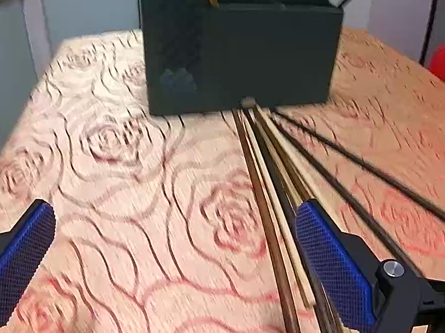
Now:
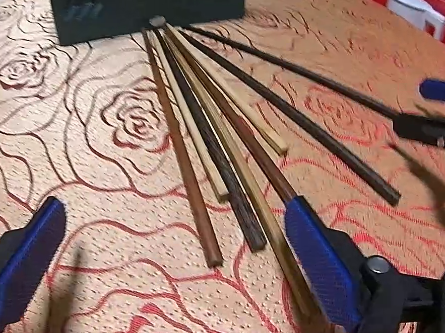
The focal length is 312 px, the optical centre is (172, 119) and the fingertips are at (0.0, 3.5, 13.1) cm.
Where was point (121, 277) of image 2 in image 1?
out of view
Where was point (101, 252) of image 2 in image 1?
out of view
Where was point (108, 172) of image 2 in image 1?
[211, 273]
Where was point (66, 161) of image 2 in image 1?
[170, 256]
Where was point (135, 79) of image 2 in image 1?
[231, 172]
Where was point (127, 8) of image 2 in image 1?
[220, 87]
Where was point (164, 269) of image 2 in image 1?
out of view
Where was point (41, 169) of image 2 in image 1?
[145, 262]
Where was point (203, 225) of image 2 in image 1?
[293, 329]
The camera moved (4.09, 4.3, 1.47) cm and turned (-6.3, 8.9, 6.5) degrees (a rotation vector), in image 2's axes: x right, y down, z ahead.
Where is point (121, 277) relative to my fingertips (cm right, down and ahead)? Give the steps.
In image 1: out of view, so can't triangulate
Estimated depth ≈ 12.1 cm
Right of the camera ≈ -2.2 cm
Down from the camera ≈ 6.9 cm
From the fingertips = (right, down, depth) − fingertips = (-2.2, 6.9, 12.1) − (0.0, 3.5, 13.1) = (-2.2, 3.4, -1.0) cm
Between the fingers? no
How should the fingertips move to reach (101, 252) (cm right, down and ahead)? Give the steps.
In image 1: out of view, so can't triangulate
Estimated depth ≈ 13.1 cm
Right of the camera ≈ -3.3 cm
Down from the camera ≈ 6.1 cm
From the fingertips = (right, down, depth) − fingertips = (-3.3, 6.1, 13.1) − (0.0, 3.5, 13.1) = (-3.3, 2.6, 0.0) cm
Between the fingers? no
